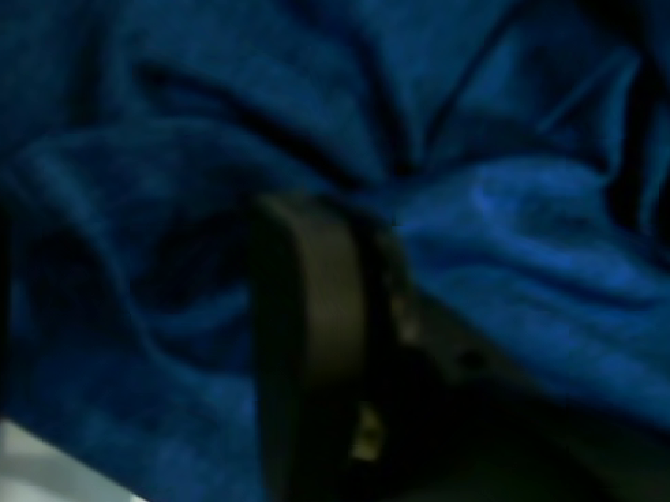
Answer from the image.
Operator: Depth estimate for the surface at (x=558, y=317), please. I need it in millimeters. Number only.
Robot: 169
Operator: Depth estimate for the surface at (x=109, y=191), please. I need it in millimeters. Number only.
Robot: 127
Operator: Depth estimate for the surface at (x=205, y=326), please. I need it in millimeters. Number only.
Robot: 133
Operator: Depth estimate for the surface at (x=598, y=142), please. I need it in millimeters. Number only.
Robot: 161
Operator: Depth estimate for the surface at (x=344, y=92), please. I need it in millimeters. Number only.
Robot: 146
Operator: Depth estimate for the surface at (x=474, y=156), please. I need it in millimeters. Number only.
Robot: 157
